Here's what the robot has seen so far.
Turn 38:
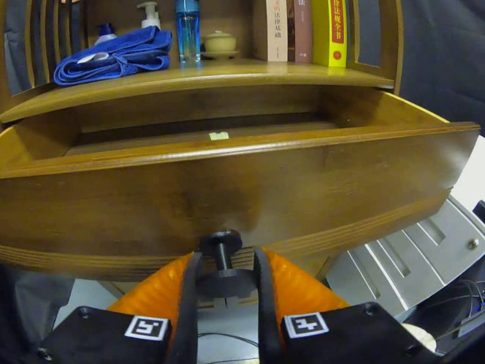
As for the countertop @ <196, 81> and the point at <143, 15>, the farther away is the point at <143, 15>.
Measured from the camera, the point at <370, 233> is 0.192 m away.
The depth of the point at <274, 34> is 0.359 m.
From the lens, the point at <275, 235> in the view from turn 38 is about 0.171 m away.
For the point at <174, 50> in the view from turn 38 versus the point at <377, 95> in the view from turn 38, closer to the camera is the point at <377, 95> in the view from turn 38.
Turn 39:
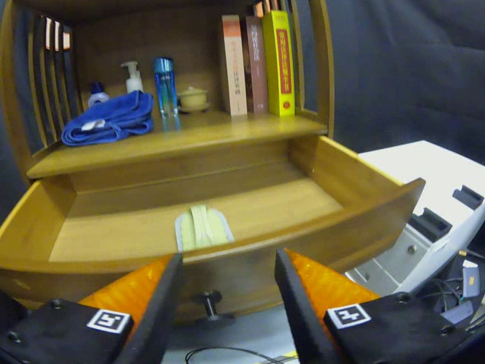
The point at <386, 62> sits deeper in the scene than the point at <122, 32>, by 0.423 m.
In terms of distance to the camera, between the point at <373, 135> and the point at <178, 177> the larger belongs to the point at <373, 135>.
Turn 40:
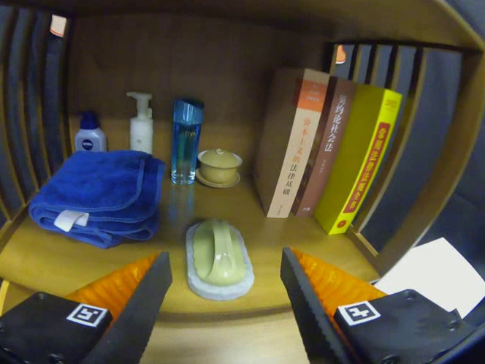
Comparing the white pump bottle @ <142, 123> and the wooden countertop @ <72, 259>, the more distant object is the white pump bottle.
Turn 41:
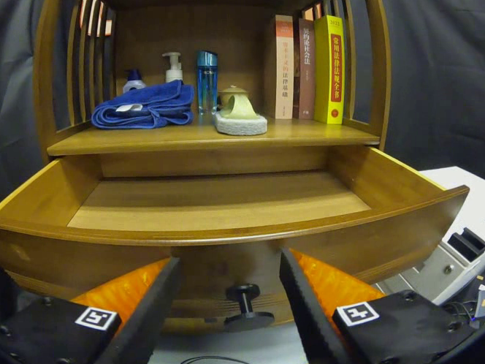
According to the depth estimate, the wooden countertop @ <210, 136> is 0.333 m from the camera.
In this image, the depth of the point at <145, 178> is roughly 0.454 m.
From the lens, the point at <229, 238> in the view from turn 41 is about 0.143 m away.
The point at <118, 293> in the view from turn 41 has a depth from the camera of 0.093 m.
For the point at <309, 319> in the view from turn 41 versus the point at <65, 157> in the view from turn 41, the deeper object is the point at <65, 157> in the view from turn 41.
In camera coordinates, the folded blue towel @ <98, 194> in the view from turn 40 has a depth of 0.276 m.
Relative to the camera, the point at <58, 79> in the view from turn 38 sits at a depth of 0.262 m.
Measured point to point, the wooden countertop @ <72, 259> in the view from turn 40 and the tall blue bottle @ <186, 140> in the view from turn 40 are 0.297 m apart.
